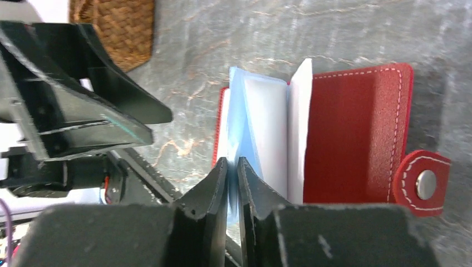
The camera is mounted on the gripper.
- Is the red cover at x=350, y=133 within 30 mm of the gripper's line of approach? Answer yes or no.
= no
